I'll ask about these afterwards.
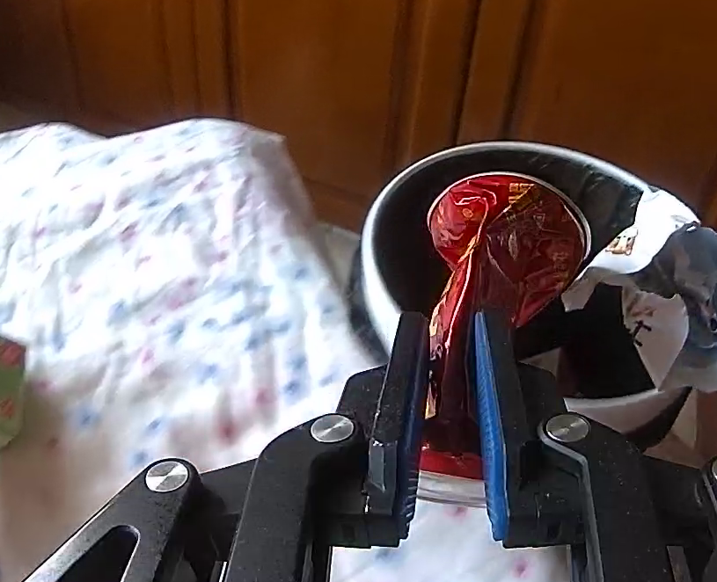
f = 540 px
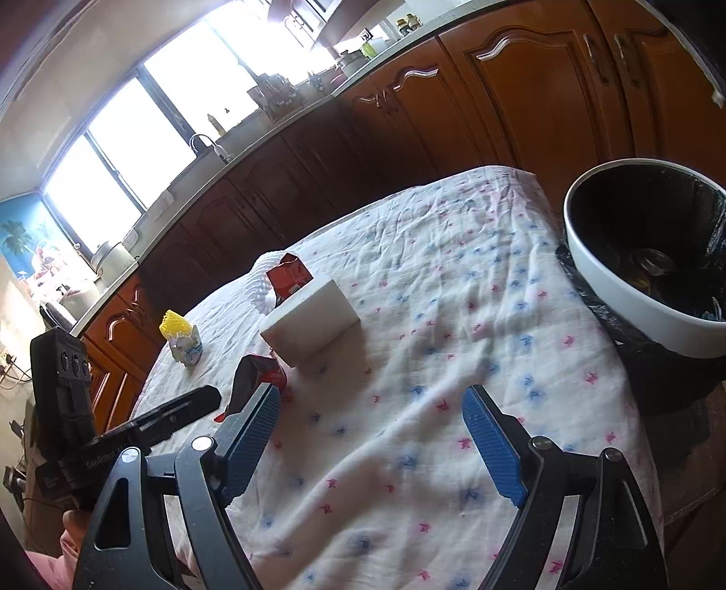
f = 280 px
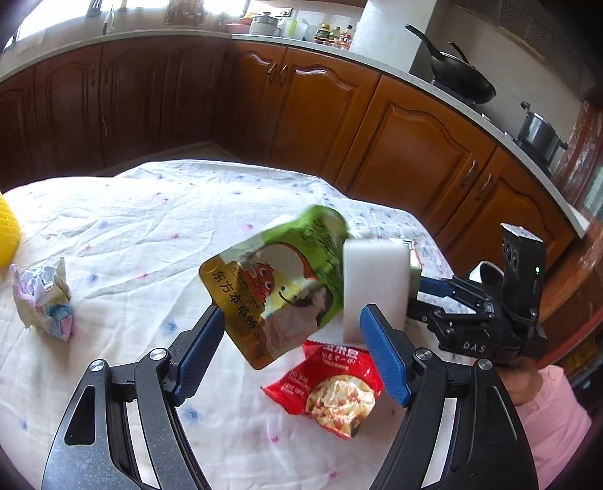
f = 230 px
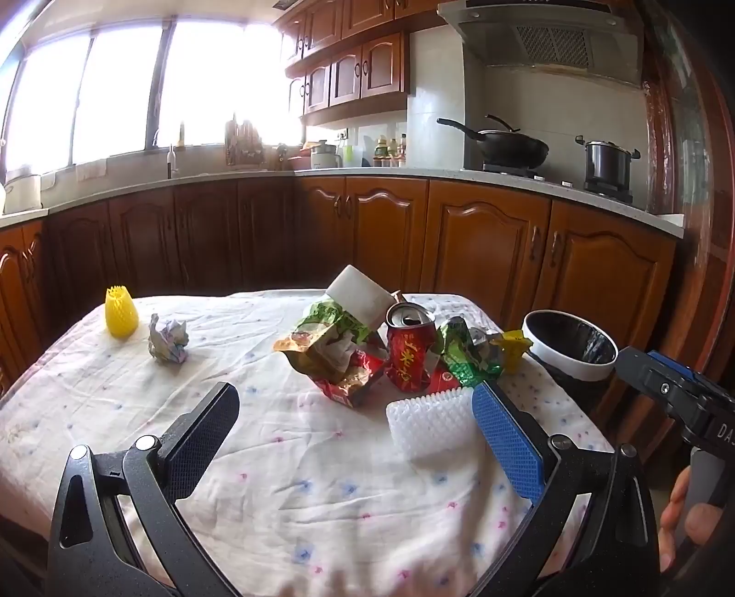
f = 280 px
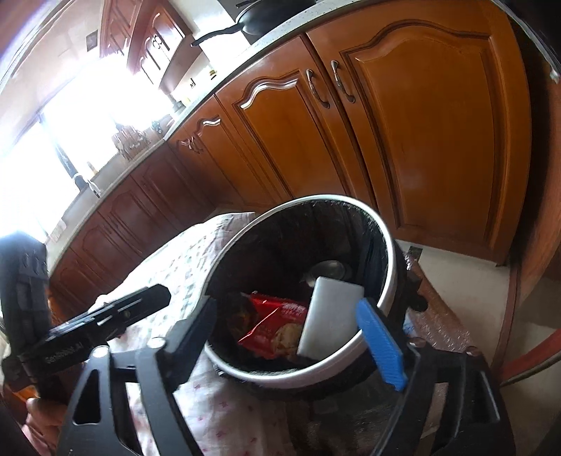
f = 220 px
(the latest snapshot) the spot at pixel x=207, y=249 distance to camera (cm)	32.2
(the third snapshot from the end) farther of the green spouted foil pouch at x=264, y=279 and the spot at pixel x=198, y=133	spot at pixel x=198, y=133
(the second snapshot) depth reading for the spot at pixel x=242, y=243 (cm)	131.4
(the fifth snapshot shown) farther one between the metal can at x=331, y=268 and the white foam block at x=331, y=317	metal can
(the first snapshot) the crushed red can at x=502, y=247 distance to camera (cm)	12.7
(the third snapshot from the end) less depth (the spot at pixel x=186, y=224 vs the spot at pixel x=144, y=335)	spot at pixel x=144, y=335
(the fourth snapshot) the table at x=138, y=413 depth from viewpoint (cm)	22.7
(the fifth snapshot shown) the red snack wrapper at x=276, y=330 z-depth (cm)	19.7
